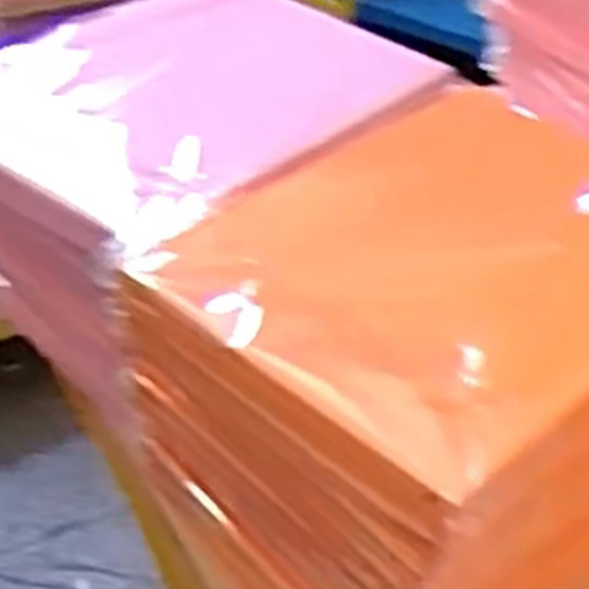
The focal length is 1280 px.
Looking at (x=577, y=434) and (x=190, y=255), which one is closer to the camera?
(x=577, y=434)

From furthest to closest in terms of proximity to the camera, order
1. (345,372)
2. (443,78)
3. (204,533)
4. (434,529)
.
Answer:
(443,78) > (204,533) > (345,372) > (434,529)

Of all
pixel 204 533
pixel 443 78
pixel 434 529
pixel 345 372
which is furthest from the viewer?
pixel 443 78

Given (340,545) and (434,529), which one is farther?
(340,545)

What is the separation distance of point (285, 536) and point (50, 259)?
0.680 feet

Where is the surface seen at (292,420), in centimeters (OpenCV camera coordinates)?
(-0.1, 5.6, 57.5)

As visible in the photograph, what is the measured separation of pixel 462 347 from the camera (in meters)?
0.593

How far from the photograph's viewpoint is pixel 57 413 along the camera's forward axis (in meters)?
1.872

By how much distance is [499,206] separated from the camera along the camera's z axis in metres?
0.656

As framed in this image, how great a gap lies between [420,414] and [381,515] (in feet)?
0.154

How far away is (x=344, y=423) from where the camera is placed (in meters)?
0.552

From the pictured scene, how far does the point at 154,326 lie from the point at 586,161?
26.4 cm

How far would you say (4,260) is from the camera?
2.602 feet

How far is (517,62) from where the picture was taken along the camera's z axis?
111.8cm

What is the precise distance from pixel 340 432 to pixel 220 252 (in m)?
0.118

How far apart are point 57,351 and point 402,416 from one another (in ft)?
1.066

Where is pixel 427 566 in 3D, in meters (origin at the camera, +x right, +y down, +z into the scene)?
(0.055, 0.112, 0.540)

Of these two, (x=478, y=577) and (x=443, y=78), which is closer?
(x=478, y=577)

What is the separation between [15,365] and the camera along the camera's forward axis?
1812 millimetres

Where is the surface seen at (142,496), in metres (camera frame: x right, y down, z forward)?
(-0.092, 0.121, 0.782)

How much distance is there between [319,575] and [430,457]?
132 mm

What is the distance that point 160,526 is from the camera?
77.7cm

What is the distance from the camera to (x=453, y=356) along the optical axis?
58.8 centimetres
